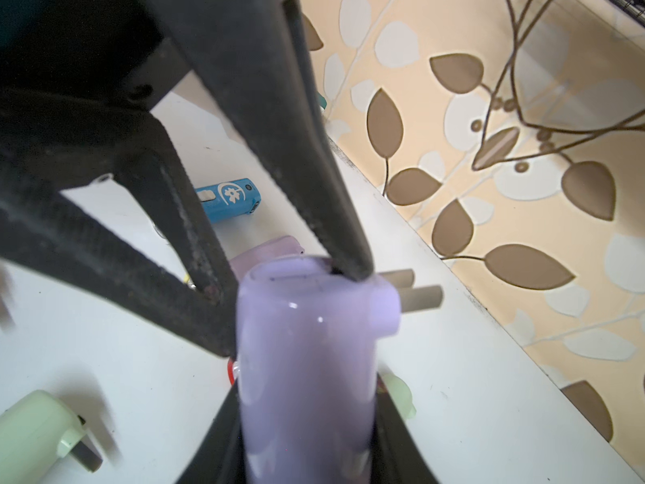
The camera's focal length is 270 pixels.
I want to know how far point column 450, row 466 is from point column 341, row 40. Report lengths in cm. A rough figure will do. 62 cm or so.
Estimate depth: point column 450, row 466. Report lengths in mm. Approximately 281 mm.
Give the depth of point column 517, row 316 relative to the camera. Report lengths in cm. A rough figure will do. 50 cm.
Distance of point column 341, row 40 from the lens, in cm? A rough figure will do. Depth: 51 cm.
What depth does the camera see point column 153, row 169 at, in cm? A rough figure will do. Approximately 8 cm.
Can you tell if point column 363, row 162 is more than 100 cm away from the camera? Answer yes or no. No.
